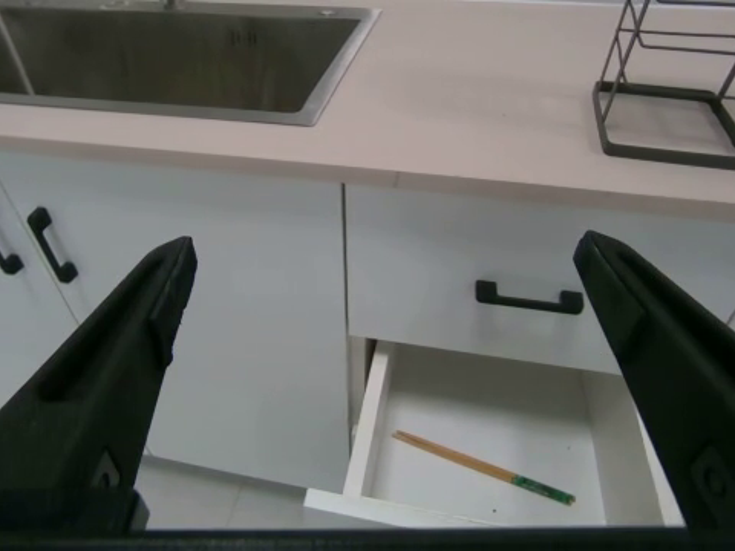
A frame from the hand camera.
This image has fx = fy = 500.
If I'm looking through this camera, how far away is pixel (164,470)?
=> ~37.9 inches
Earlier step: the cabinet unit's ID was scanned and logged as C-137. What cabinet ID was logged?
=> The logged cabinet ID was C-137.
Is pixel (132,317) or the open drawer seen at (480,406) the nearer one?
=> Pixel (132,317)
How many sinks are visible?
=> One.
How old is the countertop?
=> Can't tell from the photo.
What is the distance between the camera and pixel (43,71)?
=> ~36.4 inches
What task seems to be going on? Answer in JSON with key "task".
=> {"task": "putting chopsticks into or taking them out of a drawer"}
